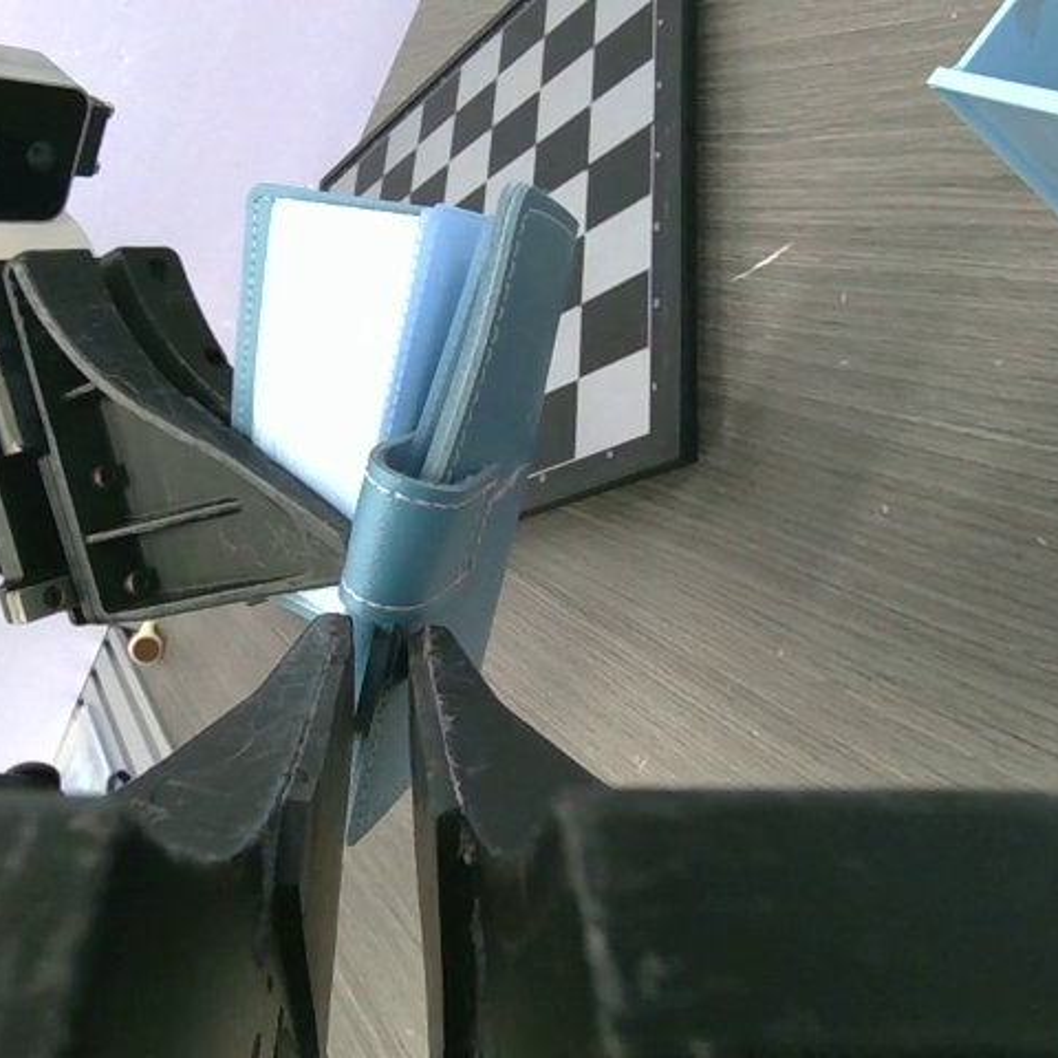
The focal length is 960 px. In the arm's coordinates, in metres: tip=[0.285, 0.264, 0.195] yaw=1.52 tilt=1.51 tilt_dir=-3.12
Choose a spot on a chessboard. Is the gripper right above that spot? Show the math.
Chessboard: pixel (552, 109)
Where the gripper would land: (949, 841)
Error right in the image ≈ -0.059 m
Error up in the image ≈ 0.355 m
Image right, in the arm's axes = (cos(yaw), sin(yaw)) = (cos(1.52), sin(1.52)) = (0.051, 0.999)
Image up, in the arm's axes = (-sin(yaw), cos(yaw)) = (-0.999, 0.051)
Move = error right · image right + error up · image up = -0.059 · (0.051, 0.999) + 0.355 · (-0.999, 0.051) = (-0.358, -0.041) m
Goal = tip + move = (0.285, 0.264) + (-0.358, -0.041) = (-0.073, 0.223) m
Distance to move = √((-0.358)² + (-0.041)²) = 0.360 m
Lined up (within 0.02 m)? 0.360 ≥ 0.02, so no
